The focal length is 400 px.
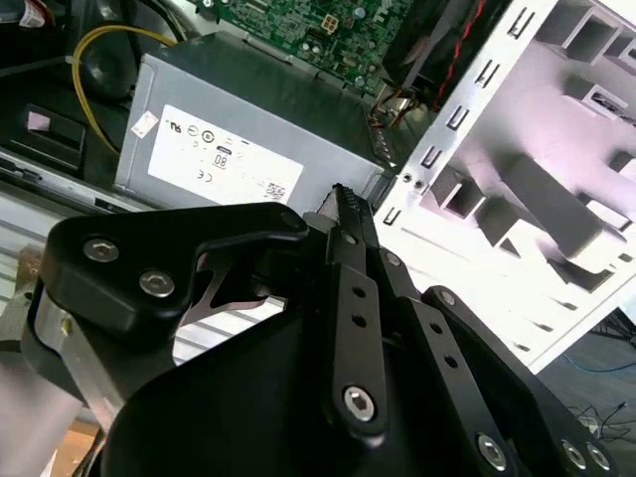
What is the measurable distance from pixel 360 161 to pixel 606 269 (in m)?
0.32

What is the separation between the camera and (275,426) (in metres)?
0.06

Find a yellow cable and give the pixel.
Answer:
[76,76]

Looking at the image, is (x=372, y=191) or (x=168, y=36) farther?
(x=168, y=36)

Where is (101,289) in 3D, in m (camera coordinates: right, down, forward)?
(-0.038, 0.010, 0.070)

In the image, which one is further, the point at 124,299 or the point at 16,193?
the point at 16,193

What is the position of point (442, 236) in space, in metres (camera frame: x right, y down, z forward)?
(0.133, 0.001, 0.416)

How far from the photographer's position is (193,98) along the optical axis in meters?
0.20

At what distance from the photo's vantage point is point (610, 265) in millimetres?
380

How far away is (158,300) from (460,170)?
34.9 cm

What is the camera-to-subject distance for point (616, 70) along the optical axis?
32.0 centimetres

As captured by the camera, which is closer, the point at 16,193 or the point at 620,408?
the point at 16,193

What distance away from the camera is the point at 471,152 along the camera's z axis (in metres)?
0.36

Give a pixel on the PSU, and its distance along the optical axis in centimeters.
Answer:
(239,119), 20.3 centimeters

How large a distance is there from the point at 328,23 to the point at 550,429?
29.6 centimetres

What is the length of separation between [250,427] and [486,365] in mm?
69

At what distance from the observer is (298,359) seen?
0.258 ft

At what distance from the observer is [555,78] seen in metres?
0.33

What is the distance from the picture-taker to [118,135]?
31.5 cm
